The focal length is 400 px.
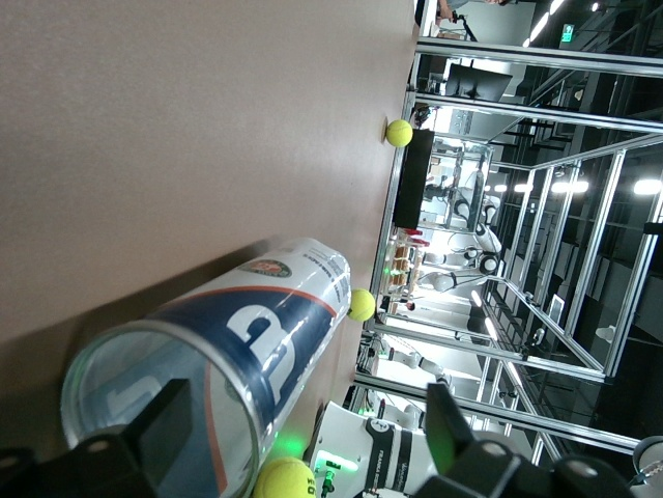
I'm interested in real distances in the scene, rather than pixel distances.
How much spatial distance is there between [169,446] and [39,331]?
0.055 m

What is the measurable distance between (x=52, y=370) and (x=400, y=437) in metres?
0.744

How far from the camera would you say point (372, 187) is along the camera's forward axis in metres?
0.960

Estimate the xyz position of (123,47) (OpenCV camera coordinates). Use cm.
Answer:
(-7.3, -7.1, 13.7)

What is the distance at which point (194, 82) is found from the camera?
18.1cm

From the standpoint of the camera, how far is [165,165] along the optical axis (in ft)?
0.565

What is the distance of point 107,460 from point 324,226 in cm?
42.4

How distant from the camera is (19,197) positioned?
0.111 meters

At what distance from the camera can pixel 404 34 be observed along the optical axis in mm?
1010

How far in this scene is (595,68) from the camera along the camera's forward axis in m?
1.180

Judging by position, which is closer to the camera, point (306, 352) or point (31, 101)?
point (31, 101)

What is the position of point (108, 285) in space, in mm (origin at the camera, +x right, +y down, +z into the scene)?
(-86, 12, 152)

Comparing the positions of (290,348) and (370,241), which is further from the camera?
(370,241)

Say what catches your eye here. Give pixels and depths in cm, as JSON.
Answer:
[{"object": "can", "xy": [259, 332], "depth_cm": 15.9}]

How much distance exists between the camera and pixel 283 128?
0.304 meters

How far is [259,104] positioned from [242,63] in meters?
0.034

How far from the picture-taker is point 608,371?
76.23 inches
